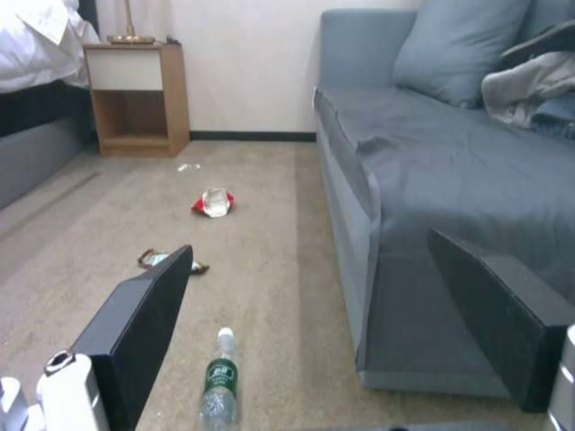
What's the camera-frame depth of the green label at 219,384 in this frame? 48.0 centimeters.
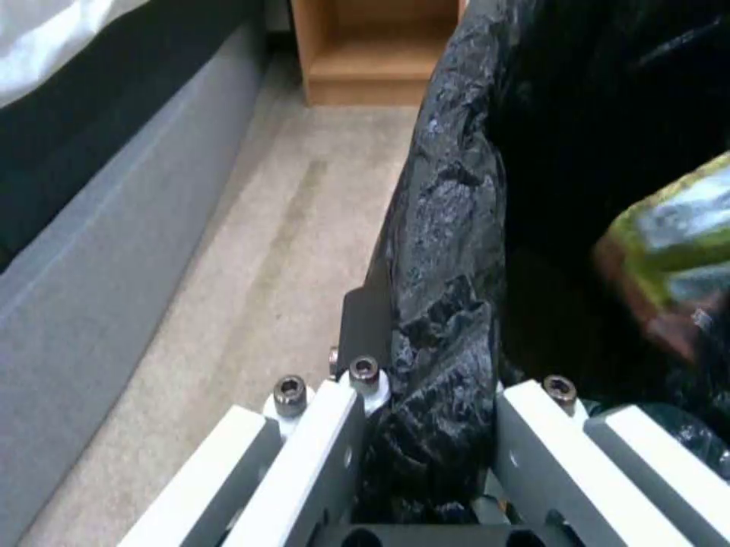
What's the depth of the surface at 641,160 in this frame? 17.6 centimeters.
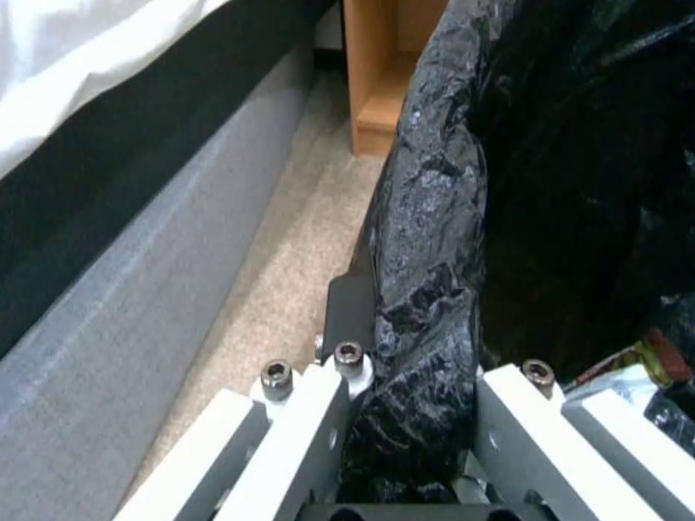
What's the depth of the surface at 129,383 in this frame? 41.8 centimeters.
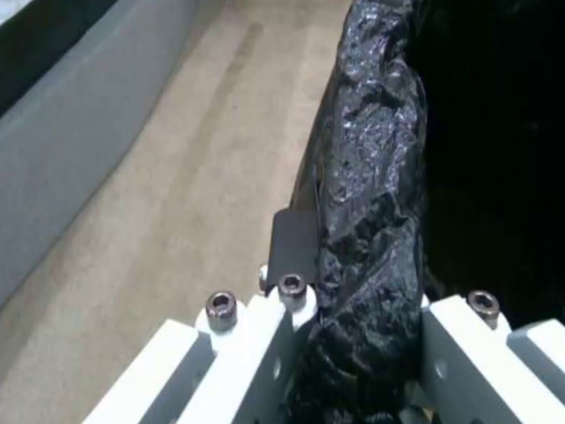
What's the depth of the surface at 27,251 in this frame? 58.4 centimeters.
